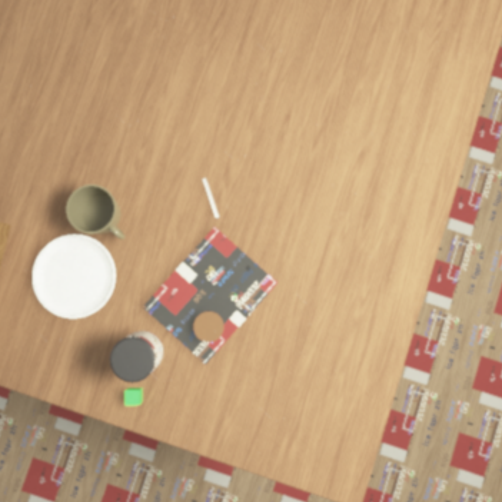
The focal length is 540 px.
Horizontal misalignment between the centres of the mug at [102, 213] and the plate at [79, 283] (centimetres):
12
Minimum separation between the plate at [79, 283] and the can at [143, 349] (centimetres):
7
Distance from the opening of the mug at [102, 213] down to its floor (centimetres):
7
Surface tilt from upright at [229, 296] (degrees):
90
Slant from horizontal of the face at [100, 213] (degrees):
0
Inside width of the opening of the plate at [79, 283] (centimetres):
14
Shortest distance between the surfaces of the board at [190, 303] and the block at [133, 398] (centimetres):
11
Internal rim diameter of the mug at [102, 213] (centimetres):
8
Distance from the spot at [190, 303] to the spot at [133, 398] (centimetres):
19
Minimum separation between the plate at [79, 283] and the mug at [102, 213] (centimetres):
1
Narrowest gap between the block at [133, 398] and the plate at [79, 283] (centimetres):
15
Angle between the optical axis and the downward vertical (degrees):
4
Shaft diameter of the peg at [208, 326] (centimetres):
5
